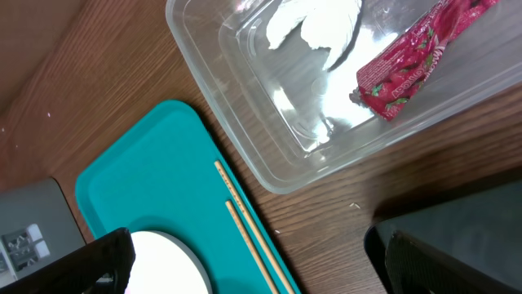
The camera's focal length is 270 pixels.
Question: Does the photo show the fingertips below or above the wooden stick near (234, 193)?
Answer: The fingertips appear below the wooden stick near (234, 193) in the photo.

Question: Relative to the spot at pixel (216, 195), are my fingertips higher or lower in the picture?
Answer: In the picture, the fingertips appear lower than the spot at pixel (216, 195).

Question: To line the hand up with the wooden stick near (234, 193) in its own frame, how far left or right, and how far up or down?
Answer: It's 3.2 centimeters left and 12.0 centimeters down in the gripper's frame.

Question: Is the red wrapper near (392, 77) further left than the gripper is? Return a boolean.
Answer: false

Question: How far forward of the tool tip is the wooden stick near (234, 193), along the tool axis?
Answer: It's 20.5 centimeters.

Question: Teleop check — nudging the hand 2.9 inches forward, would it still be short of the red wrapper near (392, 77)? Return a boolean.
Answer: true

